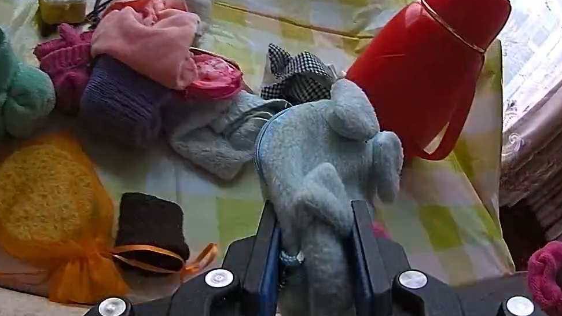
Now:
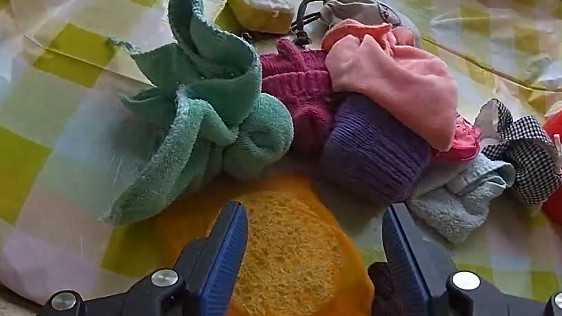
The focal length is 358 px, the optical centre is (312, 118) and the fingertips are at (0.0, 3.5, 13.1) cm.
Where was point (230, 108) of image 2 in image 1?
out of view
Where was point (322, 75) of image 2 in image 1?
[85, 46]
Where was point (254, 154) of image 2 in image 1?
[18, 111]
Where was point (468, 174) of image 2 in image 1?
[230, 113]
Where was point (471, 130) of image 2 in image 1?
[230, 72]
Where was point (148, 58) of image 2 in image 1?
out of view
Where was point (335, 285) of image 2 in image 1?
[85, 213]
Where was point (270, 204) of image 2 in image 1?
[39, 154]
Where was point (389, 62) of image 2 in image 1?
[130, 23]
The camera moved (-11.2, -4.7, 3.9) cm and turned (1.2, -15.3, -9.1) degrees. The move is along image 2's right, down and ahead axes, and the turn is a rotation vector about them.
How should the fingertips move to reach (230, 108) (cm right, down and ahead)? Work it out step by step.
Same point in image 1: out of view, so can't triangulate
Depth by eye ≈ 17.9 cm
Right of the camera = (x - centre x) * depth / focal length = (230 - 312) * 17.9 / 358 = -4.1 cm
Down from the camera = (y - centre y) * depth / focal length = (108 - 118) * 17.9 / 358 = -0.5 cm
From the fingertips = (right, down, depth) - fingertips = (-4.1, -0.5, 17.9) - (0.0, 3.5, 13.1) = (-4.1, -4.0, 4.8) cm
Between the fingers? no
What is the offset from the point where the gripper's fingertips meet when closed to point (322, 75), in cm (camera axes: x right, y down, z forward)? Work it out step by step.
Same point in image 1: (85, 46)
Lens distortion: too large to triangulate
Depth by eye ≈ 25.3 cm
Right of the camera = (x - centre x) * depth / focal length = (322 - 312) * 25.3 / 358 = 0.7 cm
Down from the camera = (y - centre y) * depth / focal length = (75 - 118) * 25.3 / 358 = -3.0 cm
From the fingertips = (right, down, depth) - fingertips = (0.7, -3.0, 25.3) - (0.0, 3.5, 13.1) = (0.7, -6.5, 12.2) cm
Between the fingers? no
